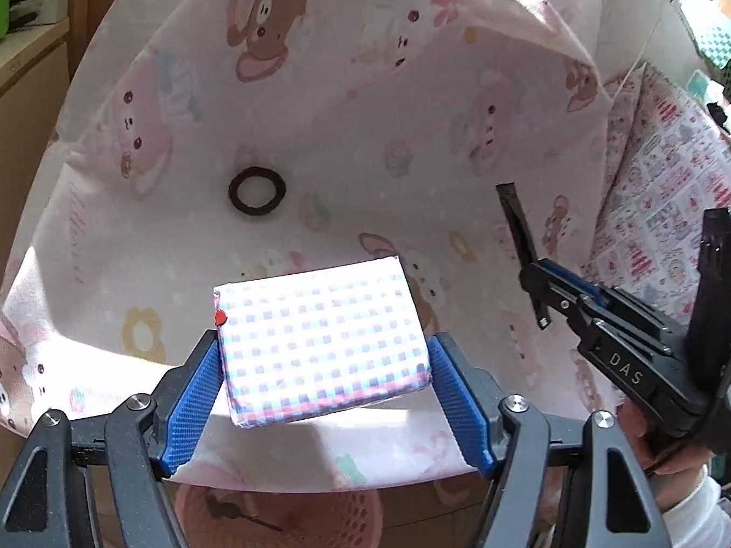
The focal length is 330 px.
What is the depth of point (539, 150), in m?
0.237
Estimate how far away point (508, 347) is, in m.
0.244
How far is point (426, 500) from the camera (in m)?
0.499
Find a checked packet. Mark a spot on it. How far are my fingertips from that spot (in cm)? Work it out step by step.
Where the fingertips would meet: at (325, 335), depth ~ 13.1 cm
Checked packet: at (323, 342), depth ~ 10.6 cm
Ahead = object depth - fingertip depth = 10.6 - 13.1 = -2.5 cm
Right of the fingertips ~ -0.1 cm
Down from the fingertips ~ -0.4 cm
Total distance = sqrt(ahead**2 + right**2 + down**2) = sqrt((-2.5)**2 + (-0.1)**2 + (-0.4)**2) = 2.5 cm
